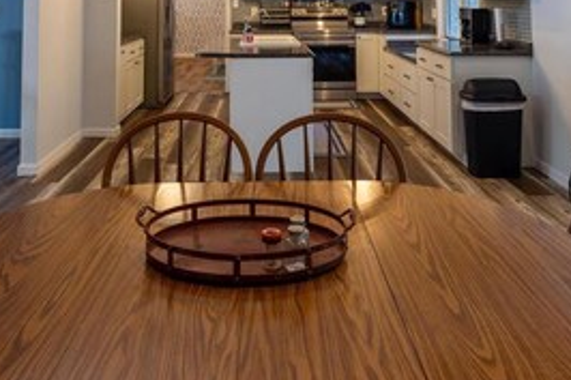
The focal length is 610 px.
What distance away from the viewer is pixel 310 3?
7740 millimetres

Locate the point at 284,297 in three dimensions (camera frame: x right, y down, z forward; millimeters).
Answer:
(-3, 176, 1063)

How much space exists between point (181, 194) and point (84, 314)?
2.25 ft

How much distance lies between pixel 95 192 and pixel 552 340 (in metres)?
1.23

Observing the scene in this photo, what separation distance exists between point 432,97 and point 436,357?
467 centimetres

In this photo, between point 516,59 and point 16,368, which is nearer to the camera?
point 16,368

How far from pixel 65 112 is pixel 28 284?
4.30 metres

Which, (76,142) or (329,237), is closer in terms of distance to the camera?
(329,237)

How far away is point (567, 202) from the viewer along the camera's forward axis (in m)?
3.93

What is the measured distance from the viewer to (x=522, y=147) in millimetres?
4655

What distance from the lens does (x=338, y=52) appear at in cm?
738

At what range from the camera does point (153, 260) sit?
3.88 feet

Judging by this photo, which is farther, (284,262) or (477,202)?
(477,202)

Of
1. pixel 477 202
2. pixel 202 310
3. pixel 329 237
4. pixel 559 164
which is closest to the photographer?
pixel 202 310

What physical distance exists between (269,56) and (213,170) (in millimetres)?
1143

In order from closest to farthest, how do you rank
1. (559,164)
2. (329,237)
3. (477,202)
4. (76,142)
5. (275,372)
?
(275,372), (329,237), (477,202), (559,164), (76,142)

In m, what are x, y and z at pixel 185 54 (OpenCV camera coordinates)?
(-1.62, -2.21, 9.71)

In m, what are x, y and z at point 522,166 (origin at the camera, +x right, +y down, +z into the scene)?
(1.81, -0.20, 4.73)

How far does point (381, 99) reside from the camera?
25.0 ft

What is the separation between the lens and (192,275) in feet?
3.64

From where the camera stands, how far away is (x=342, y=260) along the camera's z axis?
1205mm

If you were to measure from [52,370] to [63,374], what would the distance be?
0.02 meters

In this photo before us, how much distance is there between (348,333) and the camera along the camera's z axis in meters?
0.94
